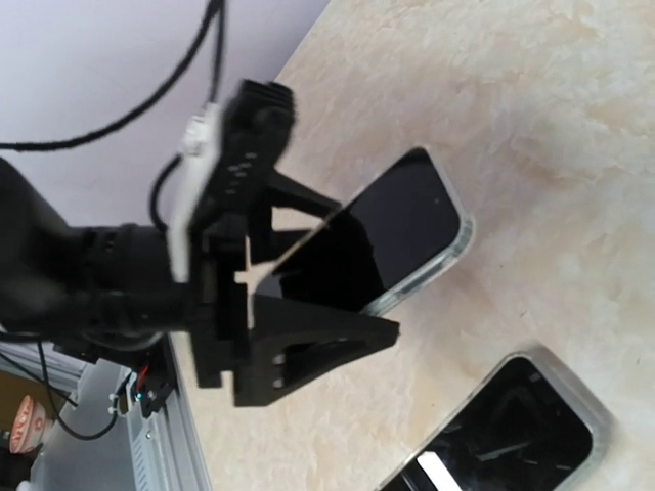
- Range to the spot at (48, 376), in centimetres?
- About 84.7cm
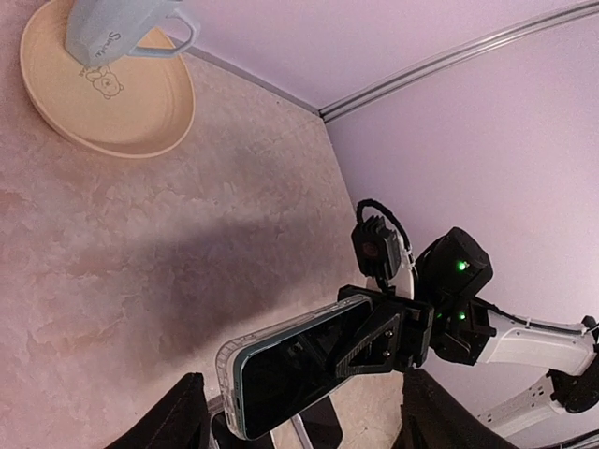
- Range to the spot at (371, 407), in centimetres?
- About 50.2cm
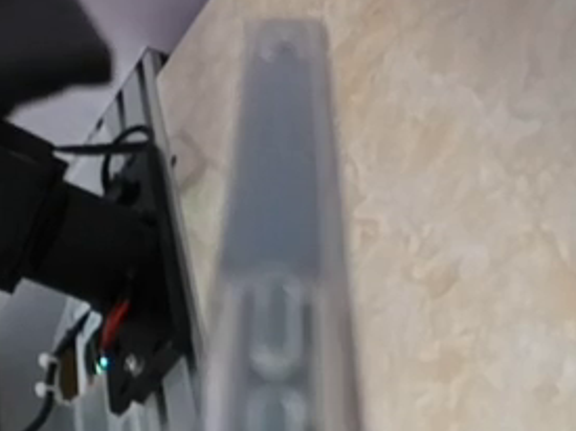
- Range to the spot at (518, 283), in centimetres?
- About 36.9cm
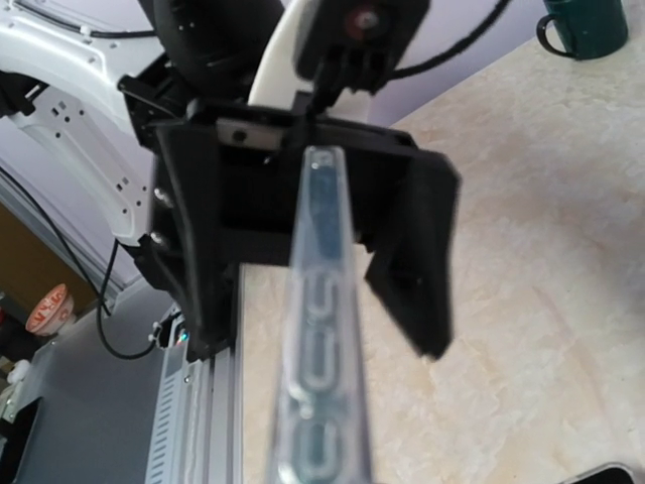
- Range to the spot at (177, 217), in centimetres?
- About 16.5cm
